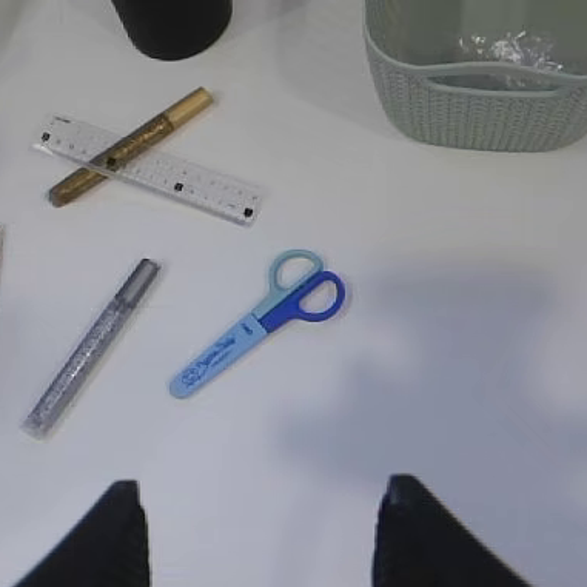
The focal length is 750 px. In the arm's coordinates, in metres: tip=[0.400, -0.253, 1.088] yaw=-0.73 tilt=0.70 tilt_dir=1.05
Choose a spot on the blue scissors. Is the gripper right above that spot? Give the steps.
Blue scissors: pixel (259, 322)
Spot straight below the gripper: (342, 524)
Offset right in the picture ≈ -0.046 m
Offset up in the picture ≈ 0.119 m
Picture right, in the arm's axes = (cos(yaw), sin(yaw)) = (cos(-0.73), sin(-0.73)) = (0.745, -0.667)
Picture up, in the arm's axes = (-sin(yaw), cos(yaw)) = (0.667, 0.745)
Move = offset right × picture right + offset up × picture up = -0.046 × (0.745, -0.667) + 0.119 × (0.667, 0.745) = (0.045, 0.119) m
Goal = tip + move = (0.400, -0.253) + (0.045, 0.119) = (0.445, -0.134) m
Length of the move = √(0.045² + 0.119²) = 0.127 m
Lined up (within 0.02 m)? 0.127 ≥ 0.02, so no
